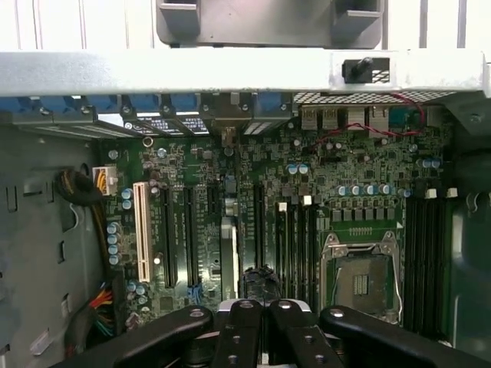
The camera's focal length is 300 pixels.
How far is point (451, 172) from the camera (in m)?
0.28
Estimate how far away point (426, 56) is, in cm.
12.1
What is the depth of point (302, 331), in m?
0.09
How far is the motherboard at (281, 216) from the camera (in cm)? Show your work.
True size ≈ 27.3 cm
Opposite edges: (107, 220), (405, 214)
Size in the image = √((405 − 107)² + (220 − 214)²) = 298 px
Distance from the camera = focal length × true size ÷ size in the image = 300 × 27.3 ÷ 298 = 27.5 cm
